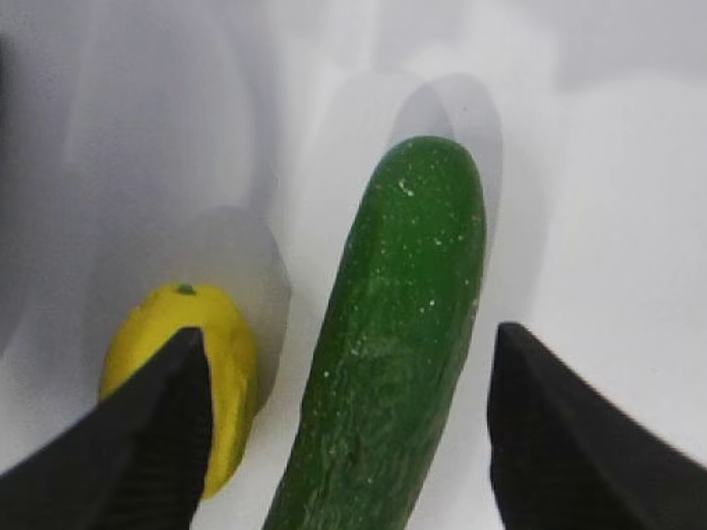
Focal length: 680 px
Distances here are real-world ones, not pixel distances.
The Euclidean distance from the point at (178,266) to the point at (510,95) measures 125 millimetres.
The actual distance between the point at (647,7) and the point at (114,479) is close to 188 millimetres.
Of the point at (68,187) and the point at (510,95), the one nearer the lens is the point at (510,95).
